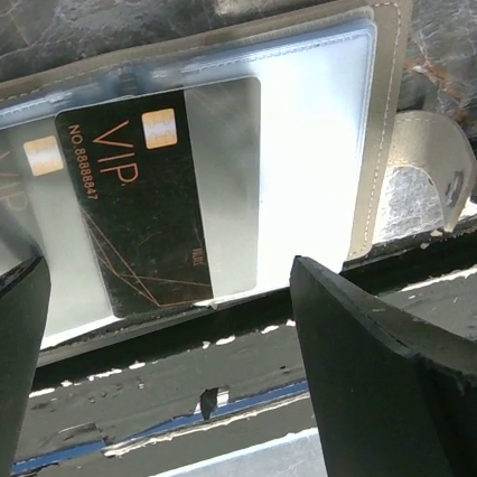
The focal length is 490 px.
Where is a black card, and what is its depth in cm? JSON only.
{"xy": [123, 138], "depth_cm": 13.0}
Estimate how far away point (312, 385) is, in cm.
12.7
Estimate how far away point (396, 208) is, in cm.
18.7
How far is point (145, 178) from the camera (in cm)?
13.9
